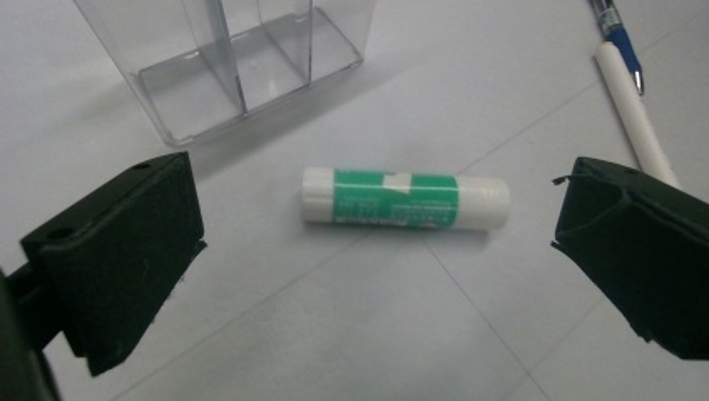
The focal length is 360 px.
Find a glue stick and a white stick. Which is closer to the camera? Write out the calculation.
Glue stick: pixel (373, 197), depth ~ 15.8 cm
White stick: pixel (652, 161), depth ~ 20.8 cm
Comparison: 15.8 < 20.8
Answer: glue stick
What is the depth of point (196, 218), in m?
0.09
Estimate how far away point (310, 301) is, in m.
0.16
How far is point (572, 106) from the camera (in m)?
0.23
